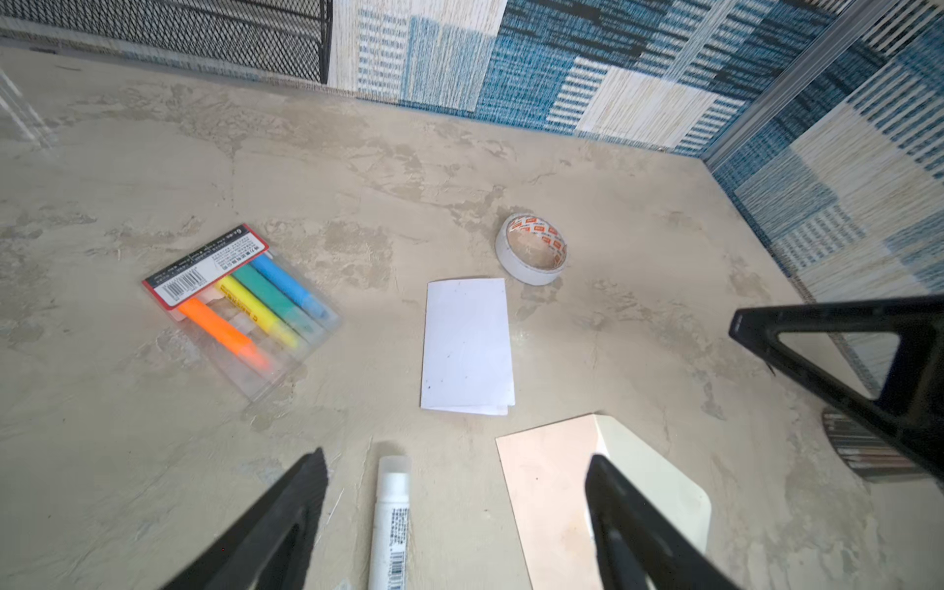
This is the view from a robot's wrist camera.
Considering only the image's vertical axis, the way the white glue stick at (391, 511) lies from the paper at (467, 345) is down.
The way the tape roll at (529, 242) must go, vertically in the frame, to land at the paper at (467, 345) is down.
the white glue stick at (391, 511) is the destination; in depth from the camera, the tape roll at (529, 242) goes closer
